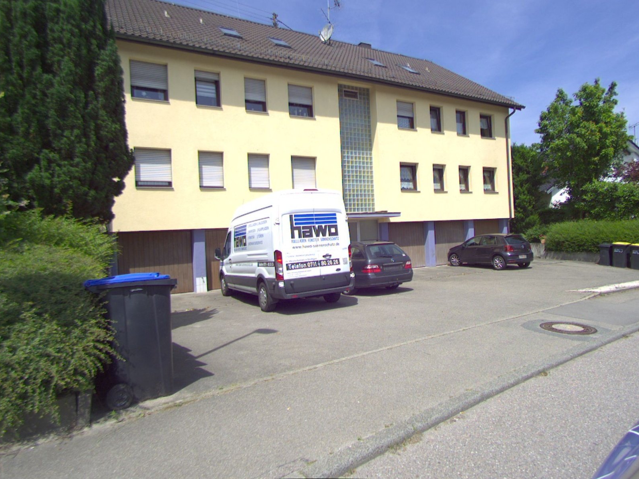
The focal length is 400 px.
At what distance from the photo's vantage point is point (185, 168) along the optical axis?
13440 millimetres

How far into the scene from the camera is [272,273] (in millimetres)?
8808

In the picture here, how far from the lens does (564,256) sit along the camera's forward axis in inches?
764

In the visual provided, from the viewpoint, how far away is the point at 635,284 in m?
10.6

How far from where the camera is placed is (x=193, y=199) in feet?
44.4

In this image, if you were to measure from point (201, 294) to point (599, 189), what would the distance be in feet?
62.4

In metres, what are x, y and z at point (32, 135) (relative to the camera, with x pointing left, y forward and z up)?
(4.09, 5.68, 1.42)

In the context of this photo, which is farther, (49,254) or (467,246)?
(467,246)

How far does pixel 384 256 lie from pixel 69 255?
791 cm

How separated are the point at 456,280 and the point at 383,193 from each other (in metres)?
5.48

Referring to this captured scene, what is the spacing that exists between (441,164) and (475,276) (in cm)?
703

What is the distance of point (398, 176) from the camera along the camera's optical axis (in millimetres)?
17703

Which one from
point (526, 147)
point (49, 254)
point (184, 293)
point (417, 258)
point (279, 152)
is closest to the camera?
point (49, 254)

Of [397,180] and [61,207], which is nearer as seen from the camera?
[61,207]

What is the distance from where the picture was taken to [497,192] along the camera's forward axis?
20.8 m

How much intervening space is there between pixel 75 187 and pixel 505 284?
11016 millimetres

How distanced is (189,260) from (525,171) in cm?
1870

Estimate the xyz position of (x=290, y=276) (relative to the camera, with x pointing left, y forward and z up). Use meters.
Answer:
(0.64, 8.61, -0.77)

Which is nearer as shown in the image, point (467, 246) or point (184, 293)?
point (184, 293)

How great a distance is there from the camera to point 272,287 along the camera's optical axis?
344 inches

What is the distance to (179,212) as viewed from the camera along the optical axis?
1335 cm

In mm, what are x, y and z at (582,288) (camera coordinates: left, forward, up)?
(-6711, 10083, -1215)

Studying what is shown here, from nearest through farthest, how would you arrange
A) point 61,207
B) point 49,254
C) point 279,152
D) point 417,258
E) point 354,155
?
point 49,254 < point 61,207 < point 279,152 < point 354,155 < point 417,258
